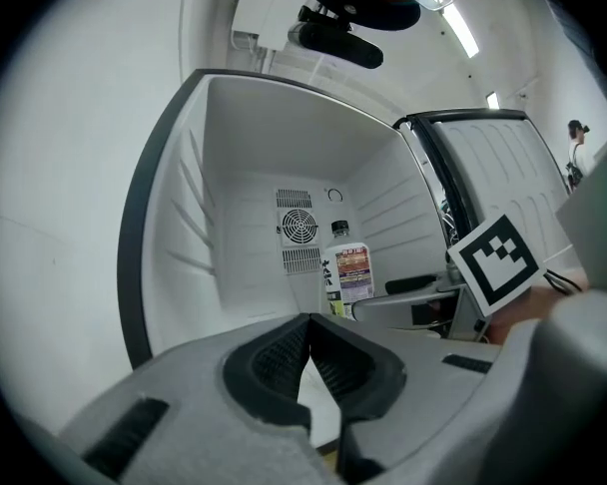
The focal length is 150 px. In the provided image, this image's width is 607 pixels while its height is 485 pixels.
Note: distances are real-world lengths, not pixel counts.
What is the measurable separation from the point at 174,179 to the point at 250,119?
181 mm

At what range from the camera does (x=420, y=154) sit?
10.391 ft

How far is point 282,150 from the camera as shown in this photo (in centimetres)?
27.5

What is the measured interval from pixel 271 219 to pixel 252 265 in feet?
0.355

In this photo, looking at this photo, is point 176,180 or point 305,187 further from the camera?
point 305,187

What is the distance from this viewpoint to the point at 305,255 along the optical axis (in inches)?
13.34

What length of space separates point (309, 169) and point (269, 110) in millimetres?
174

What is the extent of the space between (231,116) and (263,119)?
5.1cm

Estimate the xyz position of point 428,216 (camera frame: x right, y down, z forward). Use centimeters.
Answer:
(23.3, -4.9, 22.9)

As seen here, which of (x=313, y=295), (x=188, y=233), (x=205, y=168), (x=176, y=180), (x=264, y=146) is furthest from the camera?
(x=313, y=295)

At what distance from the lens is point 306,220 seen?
35.6 centimetres

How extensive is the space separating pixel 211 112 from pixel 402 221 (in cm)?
38.4

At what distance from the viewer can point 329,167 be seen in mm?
346

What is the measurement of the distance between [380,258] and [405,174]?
0.652 ft

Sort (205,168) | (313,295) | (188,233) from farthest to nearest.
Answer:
(313,295)
(205,168)
(188,233)

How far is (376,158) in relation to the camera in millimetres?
307

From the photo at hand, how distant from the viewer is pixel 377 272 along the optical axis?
34.6cm

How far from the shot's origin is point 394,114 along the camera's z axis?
2.029m

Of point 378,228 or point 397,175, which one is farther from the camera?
point 378,228

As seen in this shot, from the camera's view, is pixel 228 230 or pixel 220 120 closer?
pixel 220 120

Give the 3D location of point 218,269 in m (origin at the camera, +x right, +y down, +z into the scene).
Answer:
(-0.154, 0.050, 0.251)

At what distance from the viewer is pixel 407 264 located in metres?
0.274

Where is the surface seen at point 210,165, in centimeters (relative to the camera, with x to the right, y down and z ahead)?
(-15.0, -12.3, 20.3)
